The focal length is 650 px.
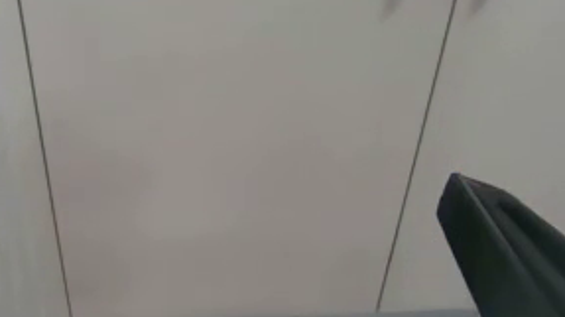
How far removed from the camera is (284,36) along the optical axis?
0.613m

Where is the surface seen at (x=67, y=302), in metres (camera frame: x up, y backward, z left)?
(-0.171, -0.728, 0.256)

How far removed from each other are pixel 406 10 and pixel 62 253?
1.409ft

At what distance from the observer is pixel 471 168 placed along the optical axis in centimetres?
74.8

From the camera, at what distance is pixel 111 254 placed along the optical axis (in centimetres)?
70.3

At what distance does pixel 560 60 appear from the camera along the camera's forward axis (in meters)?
0.690

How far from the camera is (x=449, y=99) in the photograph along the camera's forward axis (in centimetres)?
68.9

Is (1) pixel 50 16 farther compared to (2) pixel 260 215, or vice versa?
(2) pixel 260 215

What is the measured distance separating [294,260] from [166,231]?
163 millimetres

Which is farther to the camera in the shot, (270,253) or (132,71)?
(270,253)

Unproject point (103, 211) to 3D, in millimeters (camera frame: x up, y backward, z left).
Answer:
(-56, -668, 192)

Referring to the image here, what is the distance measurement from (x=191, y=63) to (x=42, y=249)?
0.270 meters

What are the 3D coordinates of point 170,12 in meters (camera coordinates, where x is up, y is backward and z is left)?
(0.128, -0.572, 0.100)

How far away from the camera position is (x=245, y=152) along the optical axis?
0.671 m

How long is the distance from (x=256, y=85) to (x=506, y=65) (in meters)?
0.244

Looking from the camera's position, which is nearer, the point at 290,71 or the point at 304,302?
the point at 290,71

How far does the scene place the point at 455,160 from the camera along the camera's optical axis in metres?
0.737

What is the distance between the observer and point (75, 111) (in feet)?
1.964

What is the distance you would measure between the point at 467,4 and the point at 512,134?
16.3 centimetres

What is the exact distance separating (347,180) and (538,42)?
220 millimetres

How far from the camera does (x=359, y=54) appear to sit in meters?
0.642
